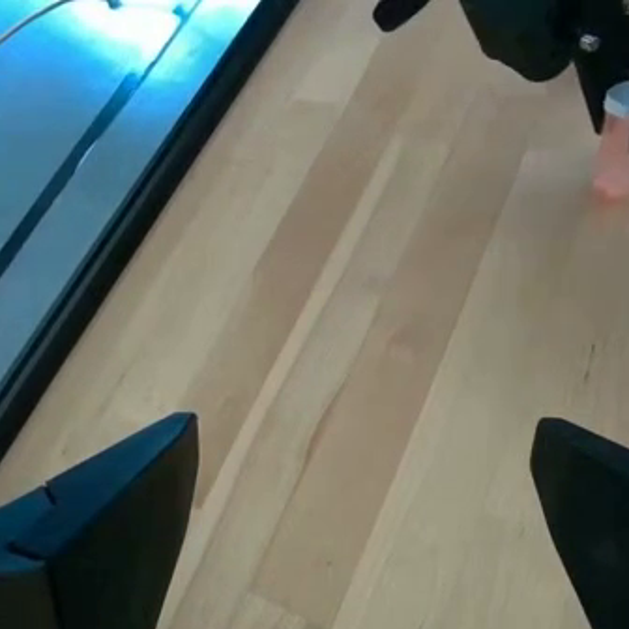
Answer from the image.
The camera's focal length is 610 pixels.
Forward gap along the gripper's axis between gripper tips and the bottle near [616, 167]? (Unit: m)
0.271 m
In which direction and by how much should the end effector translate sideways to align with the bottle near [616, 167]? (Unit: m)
right: 0.167 m
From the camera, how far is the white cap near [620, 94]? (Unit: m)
0.321 m
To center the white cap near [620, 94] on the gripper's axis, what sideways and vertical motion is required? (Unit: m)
right: 0.153 m; up: 0.070 m
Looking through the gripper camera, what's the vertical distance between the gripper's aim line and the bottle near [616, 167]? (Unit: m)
up: 0.031 m
